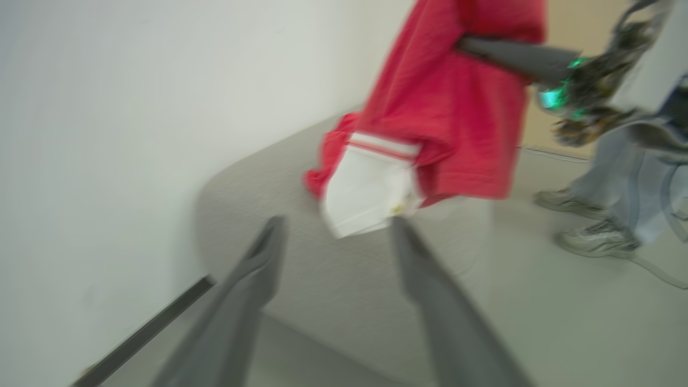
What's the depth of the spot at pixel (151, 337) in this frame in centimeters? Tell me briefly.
53.7 centimeters, roughly.

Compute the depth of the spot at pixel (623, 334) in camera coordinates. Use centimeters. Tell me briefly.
About 58.2 centimeters.

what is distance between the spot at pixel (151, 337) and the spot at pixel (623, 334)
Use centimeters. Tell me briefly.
109.7 centimeters or so.

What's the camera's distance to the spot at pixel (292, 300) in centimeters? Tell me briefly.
About 43.1 centimeters from the camera.

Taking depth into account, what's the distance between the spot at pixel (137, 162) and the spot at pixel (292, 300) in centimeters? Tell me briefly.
Around 34.9 centimeters, point to point.

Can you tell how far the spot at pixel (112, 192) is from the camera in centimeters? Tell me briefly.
The spot at pixel (112, 192) sits about 40.3 centimeters away.

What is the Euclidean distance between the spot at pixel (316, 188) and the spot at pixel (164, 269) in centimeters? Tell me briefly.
Best guess: 39.9 centimeters.

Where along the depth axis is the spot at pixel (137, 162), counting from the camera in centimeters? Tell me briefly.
The camera is 42.4 centimeters from the spot at pixel (137, 162).

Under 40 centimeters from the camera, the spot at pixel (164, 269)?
No

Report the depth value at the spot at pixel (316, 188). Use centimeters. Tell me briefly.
39.9 centimeters, roughly.

